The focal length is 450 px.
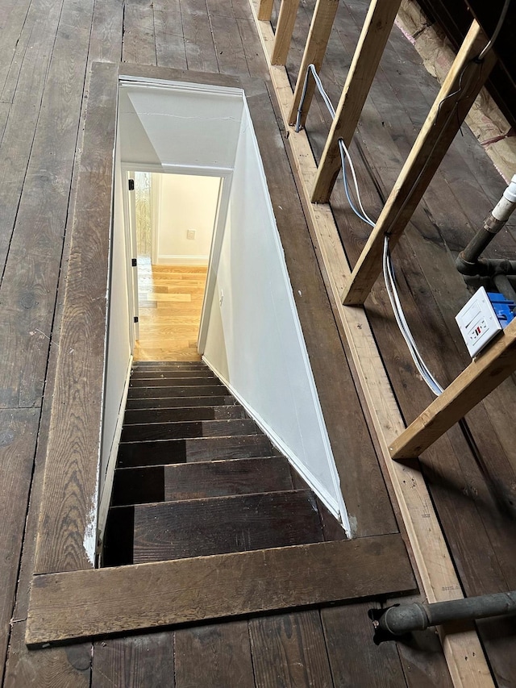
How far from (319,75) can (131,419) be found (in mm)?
2262

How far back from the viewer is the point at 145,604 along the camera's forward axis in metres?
1.07

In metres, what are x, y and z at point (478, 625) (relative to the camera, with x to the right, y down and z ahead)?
(0.55, 0.70, 1.10)

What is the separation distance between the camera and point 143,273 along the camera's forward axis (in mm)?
5770

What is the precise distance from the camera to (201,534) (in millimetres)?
1310

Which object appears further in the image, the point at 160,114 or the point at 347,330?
the point at 160,114

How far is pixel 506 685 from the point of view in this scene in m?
1.03

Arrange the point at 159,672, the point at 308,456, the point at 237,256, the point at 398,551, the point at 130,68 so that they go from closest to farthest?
the point at 159,672 → the point at 398,551 → the point at 308,456 → the point at 130,68 → the point at 237,256

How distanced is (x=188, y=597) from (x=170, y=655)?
0.40ft

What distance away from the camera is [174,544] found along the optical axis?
50.2 inches

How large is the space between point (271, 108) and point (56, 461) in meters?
2.16

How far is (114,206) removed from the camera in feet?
7.18

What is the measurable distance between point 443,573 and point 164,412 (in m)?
1.81

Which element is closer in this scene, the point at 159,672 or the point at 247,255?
the point at 159,672

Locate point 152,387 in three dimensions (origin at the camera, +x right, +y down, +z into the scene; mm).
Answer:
(-790, 327, 3352)

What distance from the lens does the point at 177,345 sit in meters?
5.22

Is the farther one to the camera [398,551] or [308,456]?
[308,456]

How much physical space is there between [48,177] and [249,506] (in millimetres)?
1697

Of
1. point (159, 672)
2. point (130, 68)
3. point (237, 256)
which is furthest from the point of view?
point (237, 256)

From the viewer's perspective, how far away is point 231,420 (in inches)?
99.5

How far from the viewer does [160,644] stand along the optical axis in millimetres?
1044

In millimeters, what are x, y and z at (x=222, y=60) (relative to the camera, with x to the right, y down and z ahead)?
(-214, -1733, 2727)

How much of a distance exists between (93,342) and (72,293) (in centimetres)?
25
